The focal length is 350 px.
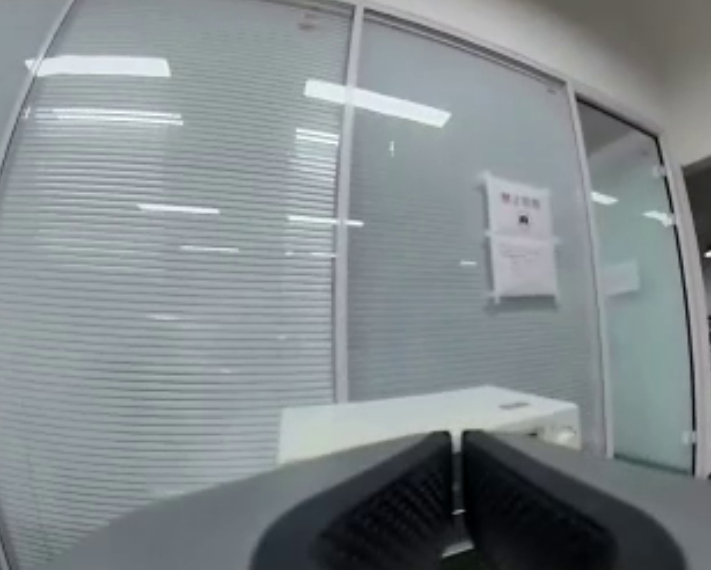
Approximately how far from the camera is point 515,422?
401 mm

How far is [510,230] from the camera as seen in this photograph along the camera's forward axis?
3.857 feet

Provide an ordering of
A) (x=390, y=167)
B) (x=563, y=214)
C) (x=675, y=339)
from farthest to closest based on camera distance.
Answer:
(x=675, y=339), (x=563, y=214), (x=390, y=167)

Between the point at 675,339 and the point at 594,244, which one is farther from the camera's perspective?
the point at 675,339

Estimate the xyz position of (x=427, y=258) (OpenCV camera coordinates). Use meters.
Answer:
(0.227, -0.085, 1.094)

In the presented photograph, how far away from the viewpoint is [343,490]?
0.073 meters

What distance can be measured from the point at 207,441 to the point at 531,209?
4.352 feet

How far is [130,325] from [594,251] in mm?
1674

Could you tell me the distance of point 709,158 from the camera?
138.8 cm

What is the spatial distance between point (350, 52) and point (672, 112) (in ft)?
7.424

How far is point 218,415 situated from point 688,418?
237.3cm

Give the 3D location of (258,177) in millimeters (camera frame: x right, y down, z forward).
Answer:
(-291, -309, 1007)

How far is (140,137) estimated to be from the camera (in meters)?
0.941

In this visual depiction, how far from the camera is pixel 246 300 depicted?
3.149 ft

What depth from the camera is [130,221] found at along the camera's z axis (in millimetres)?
915

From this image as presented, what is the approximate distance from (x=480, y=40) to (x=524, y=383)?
1.456 metres

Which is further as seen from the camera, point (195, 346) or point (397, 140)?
point (397, 140)

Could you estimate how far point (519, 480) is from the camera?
0.241 ft

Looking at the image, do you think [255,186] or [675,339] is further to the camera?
[675,339]

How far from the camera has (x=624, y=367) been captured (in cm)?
133.2

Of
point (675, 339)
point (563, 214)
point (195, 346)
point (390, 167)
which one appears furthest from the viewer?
point (675, 339)

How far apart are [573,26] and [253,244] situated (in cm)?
215.9

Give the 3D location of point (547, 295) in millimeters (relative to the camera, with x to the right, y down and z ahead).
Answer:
(724, 48, 1186)
